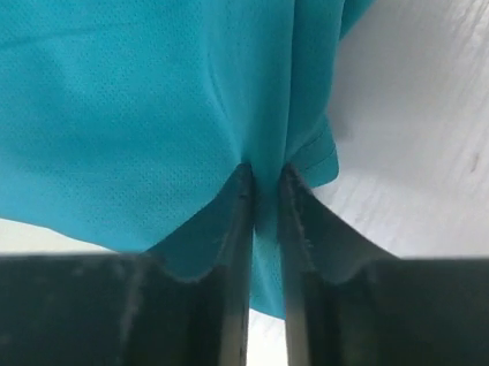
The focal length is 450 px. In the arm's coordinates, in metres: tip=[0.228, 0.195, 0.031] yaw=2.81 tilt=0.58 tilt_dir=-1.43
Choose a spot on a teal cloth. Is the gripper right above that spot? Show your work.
Teal cloth: pixel (127, 8)
Going straight down, the gripper lands at: (288, 130)
Offset right in the image: about -0.052 m
Offset up in the image: about 0.051 m
Image right, in the arm's axes = (cos(yaw), sin(yaw)) = (cos(2.81), sin(2.81)) = (-0.946, 0.326)
Image up, in the arm's axes = (-sin(yaw), cos(yaw)) = (-0.326, -0.946)
Move = offset right * image right + offset up * image up = -0.052 * (-0.946, 0.326) + 0.051 * (-0.326, -0.946) = (0.033, -0.065) m
New position = tip + move = (0.228, 0.195) + (0.033, -0.065) = (0.261, 0.130) m
Length of the move = sqrt(0.033^2 + (-0.065)^2) = 0.073 m
Lined up (within 0.02 m)? 0.073 >= 0.02, so no
